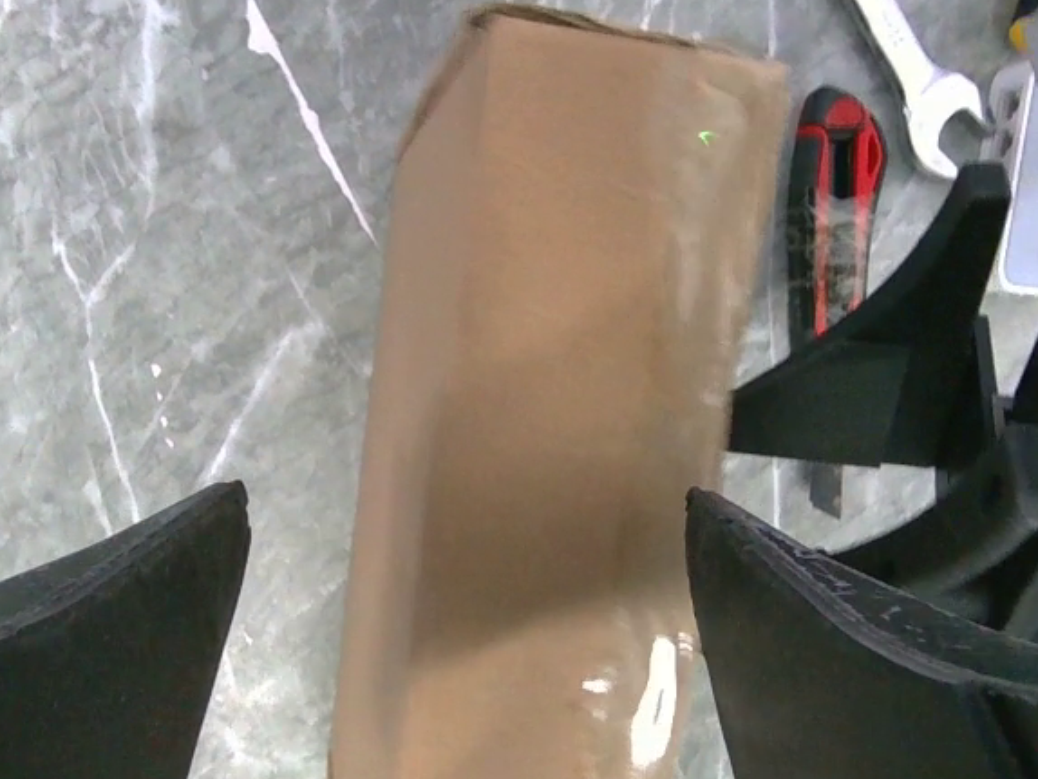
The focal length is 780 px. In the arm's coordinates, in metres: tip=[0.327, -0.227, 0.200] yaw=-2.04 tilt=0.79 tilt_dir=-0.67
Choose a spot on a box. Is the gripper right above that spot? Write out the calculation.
Box: at (586, 178)
Spot straight below the gripper: (459, 492)
Gap right in the picture ~ 0.024 m
Gap up in the picture ~ 0.061 m
Picture right, in the arm's axes = (cos(yaw), sin(yaw)) = (cos(-2.04), sin(-2.04)) = (-0.452, -0.892)
Picture up, in the arm's axes = (-sin(yaw), cos(yaw)) = (0.892, -0.452)
Move = gap right * picture right + gap up * picture up = 0.024 * (-0.452, -0.892) + 0.061 * (0.892, -0.452) = (0.044, -0.049) m
Target = tip + move = (0.327, -0.227) + (0.044, -0.049) = (0.371, -0.276) m
Distance to move = sqrt(0.044**2 + (-0.049)**2) = 0.066 m
Lined up (within 0.02 m)? 0.066 >= 0.02, so no
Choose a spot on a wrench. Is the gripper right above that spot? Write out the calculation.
Wrench: at (943, 96)
Spot straight below the gripper: (459, 492)
Gap right in the picture ~ 0.241 m
Gap up in the picture ~ 0.136 m
Picture right, in the arm's axes = (cos(yaw), sin(yaw)) = (cos(-2.04), sin(-2.04)) = (-0.452, -0.892)
Picture up, in the arm's axes = (-sin(yaw), cos(yaw)) = (0.892, -0.452)
Move = gap right * picture right + gap up * picture up = 0.241 * (-0.452, -0.892) + 0.136 * (0.892, -0.452) = (0.012, -0.276) m
Target = tip + move = (0.327, -0.227) + (0.012, -0.276) = (0.339, -0.503) m
Distance to move = sqrt(0.012**2 + (-0.276)**2) = 0.276 m
Lined up (within 0.02 m)? 0.276 >= 0.02, so no
